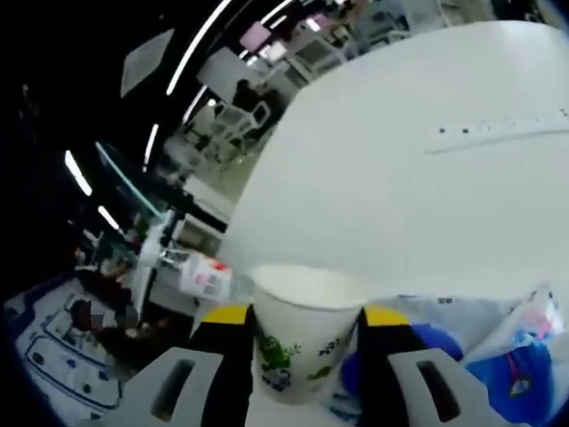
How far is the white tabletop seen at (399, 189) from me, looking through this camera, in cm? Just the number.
21.0
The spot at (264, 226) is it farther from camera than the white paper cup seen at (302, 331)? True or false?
True.
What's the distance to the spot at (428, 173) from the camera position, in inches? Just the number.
7.4
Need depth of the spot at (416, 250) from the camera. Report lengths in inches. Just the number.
6.4
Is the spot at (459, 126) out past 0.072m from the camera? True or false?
True.
